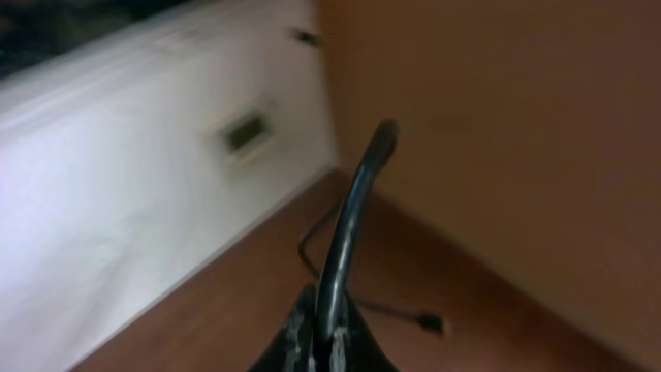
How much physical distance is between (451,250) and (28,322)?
25.83 inches

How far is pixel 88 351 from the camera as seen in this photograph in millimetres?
553

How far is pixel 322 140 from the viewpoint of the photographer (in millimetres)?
708

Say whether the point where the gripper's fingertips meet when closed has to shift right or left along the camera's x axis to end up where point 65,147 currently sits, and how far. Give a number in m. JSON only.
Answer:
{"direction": "left", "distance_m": 0.303}

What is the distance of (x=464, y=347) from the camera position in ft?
1.633

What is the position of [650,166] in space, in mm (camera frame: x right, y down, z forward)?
(312, -17, 322)

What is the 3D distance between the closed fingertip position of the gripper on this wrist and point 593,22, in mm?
352

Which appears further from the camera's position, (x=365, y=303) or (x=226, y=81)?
(x=365, y=303)

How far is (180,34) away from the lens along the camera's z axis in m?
0.432

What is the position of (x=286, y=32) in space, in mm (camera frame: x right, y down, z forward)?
(-63, -233, 513)

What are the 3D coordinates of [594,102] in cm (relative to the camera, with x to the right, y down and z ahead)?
(26.2, -8.0, 32.6)

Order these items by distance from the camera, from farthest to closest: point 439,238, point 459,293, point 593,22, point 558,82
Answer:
point 439,238
point 459,293
point 558,82
point 593,22

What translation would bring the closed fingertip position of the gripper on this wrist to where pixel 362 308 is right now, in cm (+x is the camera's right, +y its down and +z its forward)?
(5.7, 17.1, 46.1)

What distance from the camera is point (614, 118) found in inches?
12.62

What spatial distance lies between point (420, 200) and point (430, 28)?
1.027ft

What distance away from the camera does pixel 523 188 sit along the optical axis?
1.467 ft

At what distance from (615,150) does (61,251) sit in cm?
66.3

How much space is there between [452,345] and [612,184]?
306 millimetres

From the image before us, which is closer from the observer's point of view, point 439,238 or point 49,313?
point 49,313

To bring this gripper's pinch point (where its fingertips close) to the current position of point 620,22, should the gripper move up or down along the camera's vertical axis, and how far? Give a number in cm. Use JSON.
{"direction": "up", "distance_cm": 17.1}

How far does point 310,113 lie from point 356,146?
0.116 meters

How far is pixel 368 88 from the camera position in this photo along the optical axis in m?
0.554

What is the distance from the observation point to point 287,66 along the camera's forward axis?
0.546m

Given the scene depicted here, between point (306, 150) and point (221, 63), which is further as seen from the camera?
point (306, 150)

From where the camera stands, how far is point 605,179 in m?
0.360

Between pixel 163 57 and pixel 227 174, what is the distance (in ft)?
0.703

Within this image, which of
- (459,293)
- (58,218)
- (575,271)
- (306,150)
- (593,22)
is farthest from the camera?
(306,150)
